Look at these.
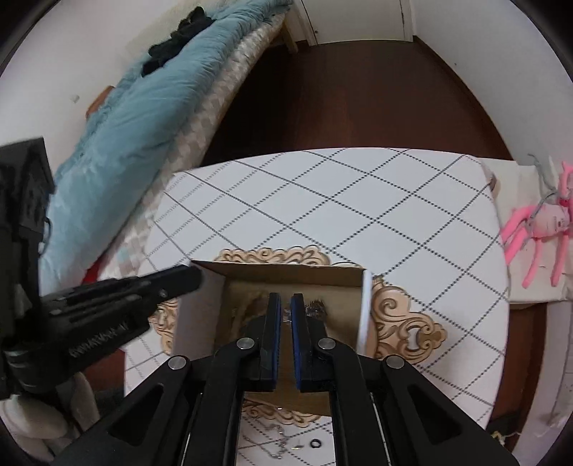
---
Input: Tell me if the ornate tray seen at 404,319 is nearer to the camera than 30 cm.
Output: yes
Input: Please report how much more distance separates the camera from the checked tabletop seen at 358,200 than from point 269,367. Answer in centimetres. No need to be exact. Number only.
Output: 19
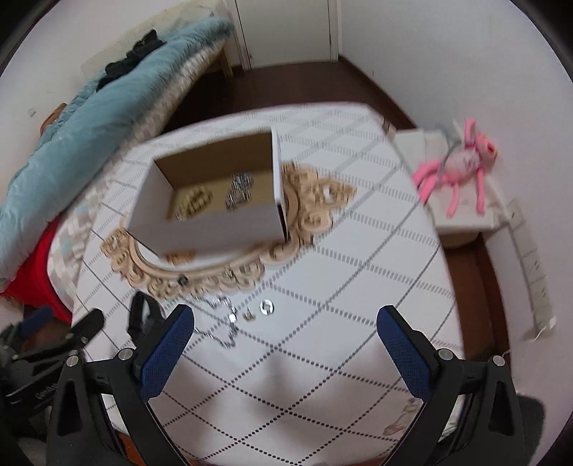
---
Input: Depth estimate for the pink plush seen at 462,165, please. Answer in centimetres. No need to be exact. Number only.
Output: 50
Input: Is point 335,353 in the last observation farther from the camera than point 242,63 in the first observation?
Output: no
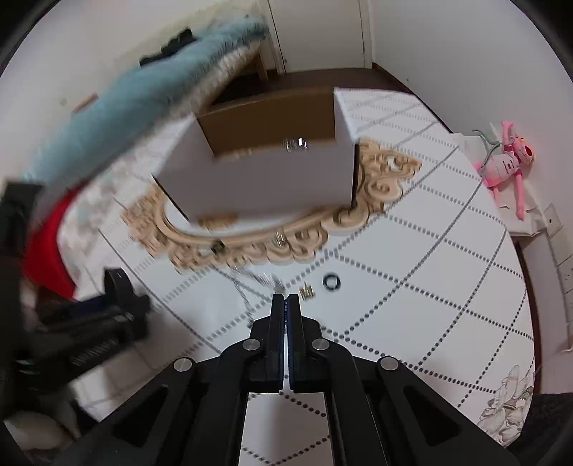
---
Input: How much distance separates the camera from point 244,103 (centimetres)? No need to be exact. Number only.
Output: 22
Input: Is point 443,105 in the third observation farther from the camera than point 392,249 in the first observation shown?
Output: yes
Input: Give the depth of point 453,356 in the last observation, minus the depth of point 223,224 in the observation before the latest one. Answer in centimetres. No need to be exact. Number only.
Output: -10
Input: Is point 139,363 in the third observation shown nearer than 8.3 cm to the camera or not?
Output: no
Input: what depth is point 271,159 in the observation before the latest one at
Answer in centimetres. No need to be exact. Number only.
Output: 28
